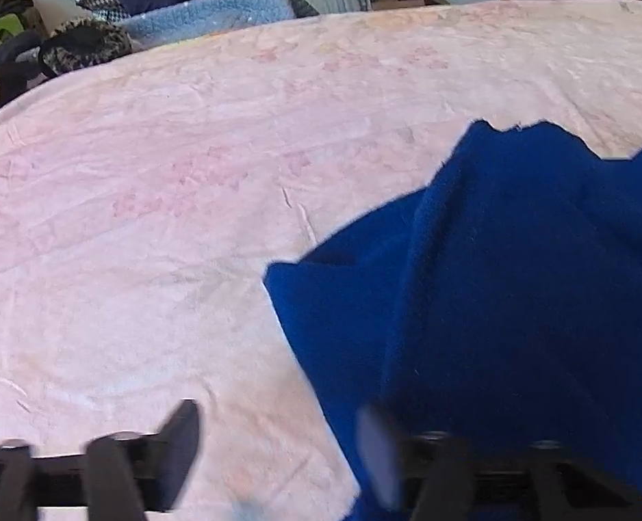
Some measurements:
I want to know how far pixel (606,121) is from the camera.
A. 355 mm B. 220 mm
A
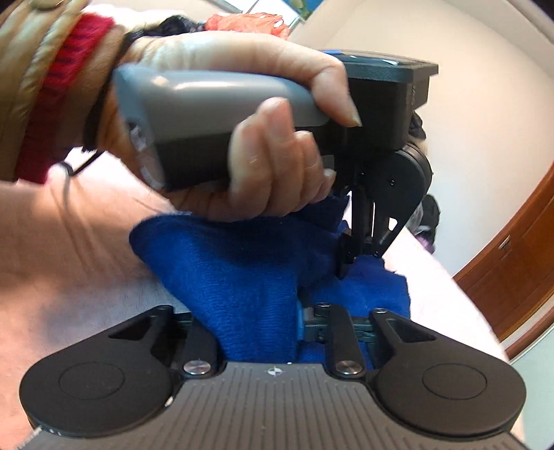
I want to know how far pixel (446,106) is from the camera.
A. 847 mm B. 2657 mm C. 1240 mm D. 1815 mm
D
